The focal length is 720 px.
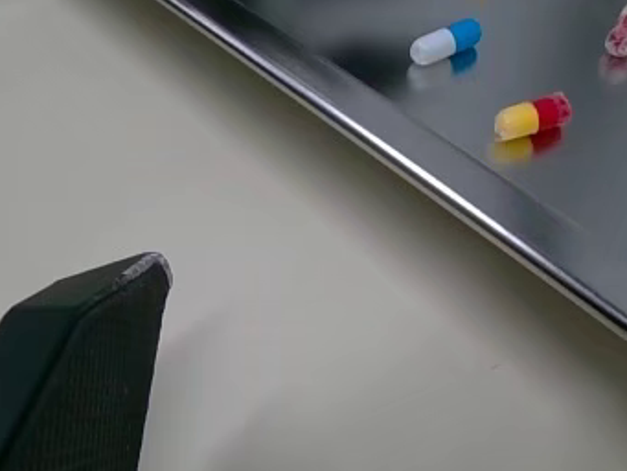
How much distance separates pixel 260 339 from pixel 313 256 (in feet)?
0.069

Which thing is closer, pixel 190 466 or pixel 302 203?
pixel 190 466

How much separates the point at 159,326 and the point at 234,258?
0.139ft

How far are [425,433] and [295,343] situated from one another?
1.10 inches

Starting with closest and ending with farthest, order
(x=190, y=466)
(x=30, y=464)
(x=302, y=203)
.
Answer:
(x=30, y=464), (x=190, y=466), (x=302, y=203)

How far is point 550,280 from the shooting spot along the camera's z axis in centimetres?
11.3

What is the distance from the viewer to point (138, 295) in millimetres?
91

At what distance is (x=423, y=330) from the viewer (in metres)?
0.130

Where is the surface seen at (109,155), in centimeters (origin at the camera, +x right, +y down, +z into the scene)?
(-4.5, -1.8, 16.2)

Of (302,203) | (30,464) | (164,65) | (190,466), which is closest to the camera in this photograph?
(30,464)

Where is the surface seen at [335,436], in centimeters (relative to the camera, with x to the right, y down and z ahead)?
(0.4, 3.3, 11.7)

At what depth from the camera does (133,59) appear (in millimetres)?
185

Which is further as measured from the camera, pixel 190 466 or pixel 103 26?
pixel 103 26

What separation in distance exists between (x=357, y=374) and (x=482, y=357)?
2.2cm

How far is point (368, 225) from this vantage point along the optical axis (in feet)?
0.483

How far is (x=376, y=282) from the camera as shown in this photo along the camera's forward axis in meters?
0.137

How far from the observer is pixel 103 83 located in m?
0.179

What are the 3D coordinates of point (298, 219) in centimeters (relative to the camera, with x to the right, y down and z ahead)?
(-0.3, -0.3, 14.8)

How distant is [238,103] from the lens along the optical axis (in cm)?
17.4

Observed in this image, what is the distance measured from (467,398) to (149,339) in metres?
0.055

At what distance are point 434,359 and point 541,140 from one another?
0.232 ft

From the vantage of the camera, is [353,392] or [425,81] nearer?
[353,392]

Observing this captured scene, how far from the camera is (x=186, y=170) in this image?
15.9 cm
